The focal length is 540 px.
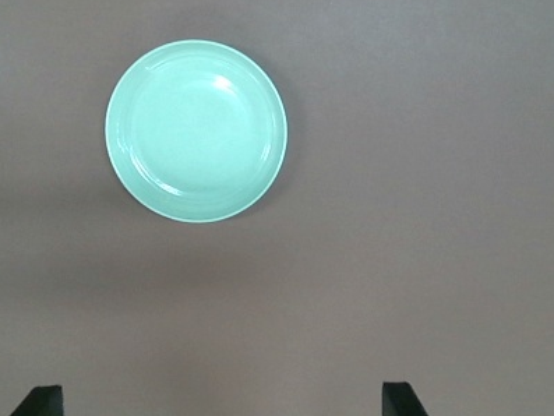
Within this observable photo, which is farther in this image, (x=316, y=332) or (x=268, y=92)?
(x=316, y=332)

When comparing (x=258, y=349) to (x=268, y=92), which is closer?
(x=268, y=92)

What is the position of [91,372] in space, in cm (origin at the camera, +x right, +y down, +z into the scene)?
(-23.2, 20.4, 66.8)

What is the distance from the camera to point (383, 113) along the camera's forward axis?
60.3cm

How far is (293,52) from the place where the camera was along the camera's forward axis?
0.59 m

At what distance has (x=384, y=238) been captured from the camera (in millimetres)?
633

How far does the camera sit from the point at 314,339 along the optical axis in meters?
0.66

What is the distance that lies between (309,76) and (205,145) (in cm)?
13.8

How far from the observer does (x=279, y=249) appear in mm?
635

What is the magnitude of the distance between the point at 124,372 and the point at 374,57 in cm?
47.8

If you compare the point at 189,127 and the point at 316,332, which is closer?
the point at 189,127

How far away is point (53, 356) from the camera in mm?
664

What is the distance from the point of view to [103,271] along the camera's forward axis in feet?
2.10

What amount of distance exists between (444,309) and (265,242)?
0.23 meters

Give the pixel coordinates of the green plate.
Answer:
(196,131)

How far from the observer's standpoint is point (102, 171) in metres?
0.61

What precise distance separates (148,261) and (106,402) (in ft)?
0.64

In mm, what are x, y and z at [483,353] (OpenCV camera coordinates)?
(250, 176, 664)
